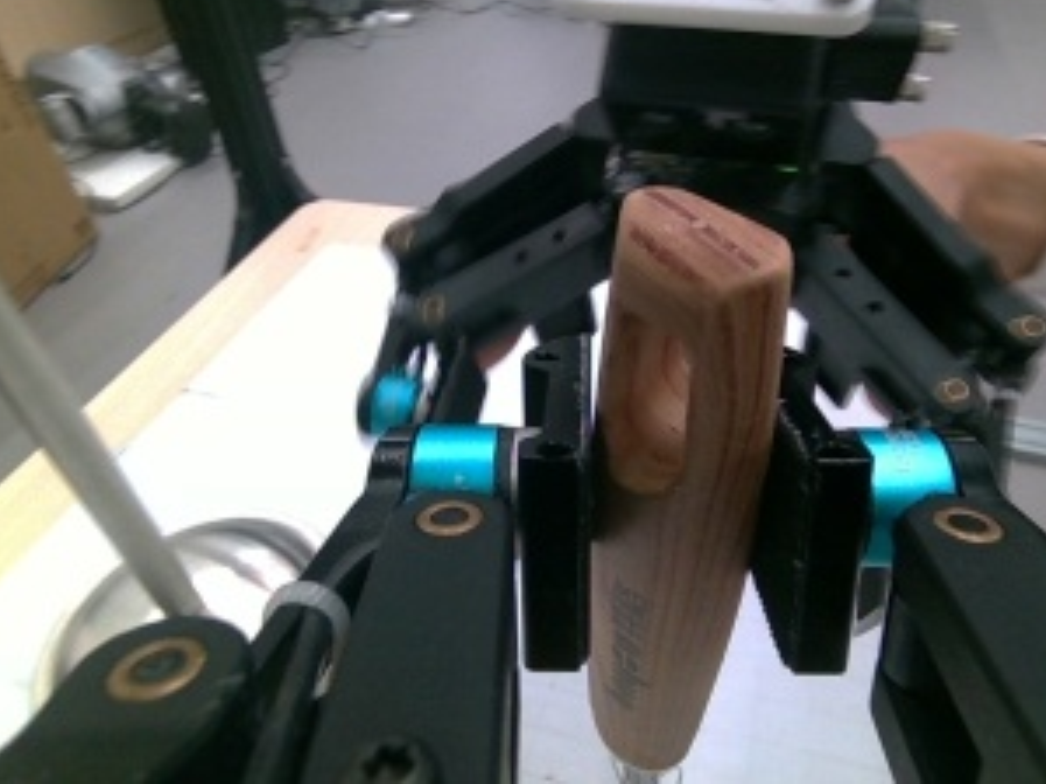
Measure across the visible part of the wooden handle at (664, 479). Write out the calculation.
Real size: about 1.8 cm
Endpoints: (606, 473), (756, 490)
Apparent size = sqrt((756 - 606)^2 + (490 - 473)^2) = 151 px
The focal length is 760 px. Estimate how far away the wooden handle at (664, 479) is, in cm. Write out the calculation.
Depth = focal length * real size / apparent size = 760 * 1.8 / 151 = 9.1 cm
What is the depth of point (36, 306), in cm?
166.7
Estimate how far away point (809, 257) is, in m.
0.197
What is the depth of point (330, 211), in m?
0.721
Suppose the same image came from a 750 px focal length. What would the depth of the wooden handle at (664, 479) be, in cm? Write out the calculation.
Depth = focal length * real size / apparent size = 750 * 1.8 / 151 = 8.9 cm
